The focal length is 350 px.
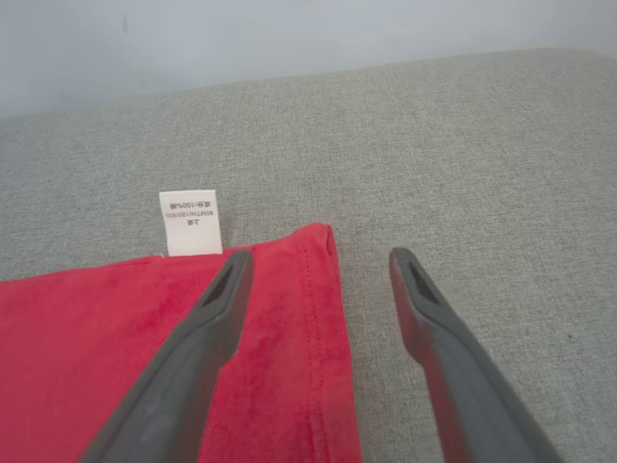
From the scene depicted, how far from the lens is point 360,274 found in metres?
0.17

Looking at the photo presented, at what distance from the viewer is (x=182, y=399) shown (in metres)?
0.07

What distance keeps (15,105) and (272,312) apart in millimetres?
489

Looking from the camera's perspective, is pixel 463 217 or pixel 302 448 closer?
pixel 302 448

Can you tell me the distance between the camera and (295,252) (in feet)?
0.58

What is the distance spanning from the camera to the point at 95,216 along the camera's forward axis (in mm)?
199

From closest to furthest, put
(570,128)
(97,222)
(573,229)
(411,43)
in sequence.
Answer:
(573,229) < (97,222) < (570,128) < (411,43)

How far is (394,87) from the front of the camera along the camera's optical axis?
26.0 cm

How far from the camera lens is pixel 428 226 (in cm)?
18.0

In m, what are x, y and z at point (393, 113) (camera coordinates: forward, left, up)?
(0.239, -0.060, 0.082)

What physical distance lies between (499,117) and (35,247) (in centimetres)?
29.6

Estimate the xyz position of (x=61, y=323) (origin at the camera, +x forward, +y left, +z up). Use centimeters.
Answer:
(16.3, 11.5, -4.3)

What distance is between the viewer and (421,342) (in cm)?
7.7

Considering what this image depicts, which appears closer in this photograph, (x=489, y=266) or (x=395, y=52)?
(x=489, y=266)

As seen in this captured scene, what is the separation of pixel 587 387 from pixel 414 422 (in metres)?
0.08

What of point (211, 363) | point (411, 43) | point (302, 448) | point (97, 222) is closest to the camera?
point (211, 363)

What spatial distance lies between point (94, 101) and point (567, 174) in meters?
0.51

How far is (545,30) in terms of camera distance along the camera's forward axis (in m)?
0.39

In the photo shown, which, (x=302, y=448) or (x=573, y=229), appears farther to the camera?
(x=573, y=229)

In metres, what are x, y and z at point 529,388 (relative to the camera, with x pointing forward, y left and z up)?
(0.132, -0.093, -0.066)

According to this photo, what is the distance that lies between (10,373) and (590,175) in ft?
1.06

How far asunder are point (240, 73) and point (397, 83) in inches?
9.19

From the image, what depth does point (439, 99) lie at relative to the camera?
0.25 metres
